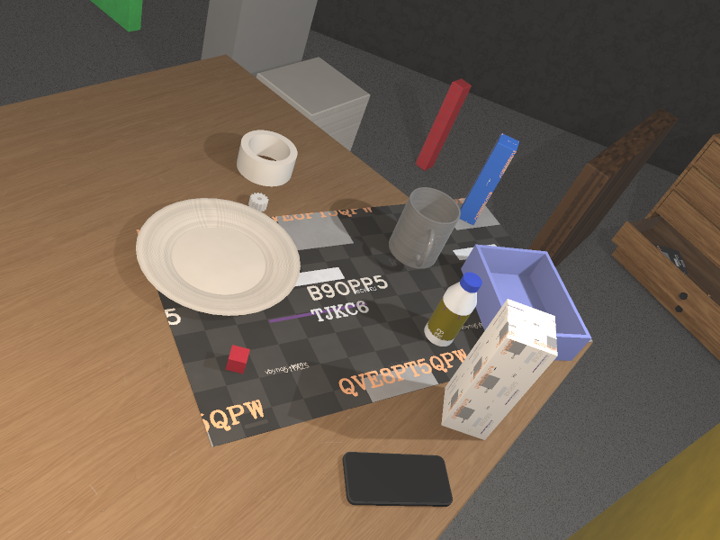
How much distance separates the camera from the box at (489, 178)? Report lengths in cm. Number only. 119.3
camera to the mug at (423, 230) distance pls
Report lengths in cm. Number only. 106.8
Is it pixel (661, 364) or the gear at (258, 202) that's closer to the camera? gear at (258, 202)
